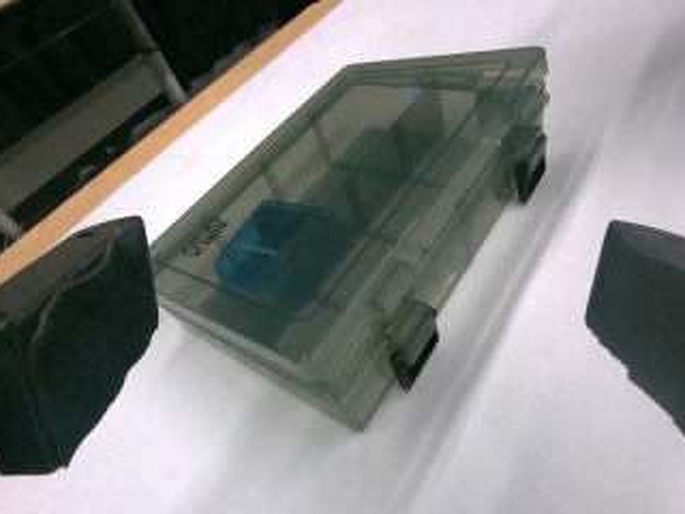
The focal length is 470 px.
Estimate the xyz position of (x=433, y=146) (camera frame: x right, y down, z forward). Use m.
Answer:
(0.058, -0.070, 0.295)

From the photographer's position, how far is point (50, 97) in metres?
1.686

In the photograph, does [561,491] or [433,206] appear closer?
[561,491]

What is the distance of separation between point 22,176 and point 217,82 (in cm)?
127.0

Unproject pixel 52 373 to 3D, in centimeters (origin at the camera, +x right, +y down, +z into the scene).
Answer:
(-4.1, 1.6, 6.4)

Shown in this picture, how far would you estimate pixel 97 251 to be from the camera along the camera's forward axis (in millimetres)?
77

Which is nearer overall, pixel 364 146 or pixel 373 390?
pixel 373 390

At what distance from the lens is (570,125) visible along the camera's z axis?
0.278m

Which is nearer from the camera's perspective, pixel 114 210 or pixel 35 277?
pixel 35 277

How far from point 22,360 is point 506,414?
0.524 feet

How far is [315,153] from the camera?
30.4 cm

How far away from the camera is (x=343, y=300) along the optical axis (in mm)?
232

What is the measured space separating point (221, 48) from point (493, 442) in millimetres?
2468

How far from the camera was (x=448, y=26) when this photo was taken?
428 mm

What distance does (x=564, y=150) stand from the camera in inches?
10.37

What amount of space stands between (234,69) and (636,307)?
0.568 meters

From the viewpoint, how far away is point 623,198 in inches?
8.95
